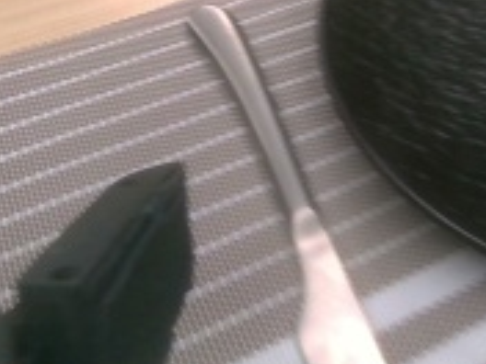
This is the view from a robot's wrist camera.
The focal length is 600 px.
In terms of depth, which comes first from the camera: the knife @ (327, 302) or the surface at (172, 42)?
the knife @ (327, 302)
Estimate depth: the surface at (302, 348).
0.173 meters
Depth to the surface at (395, 348), please.
0.169 meters
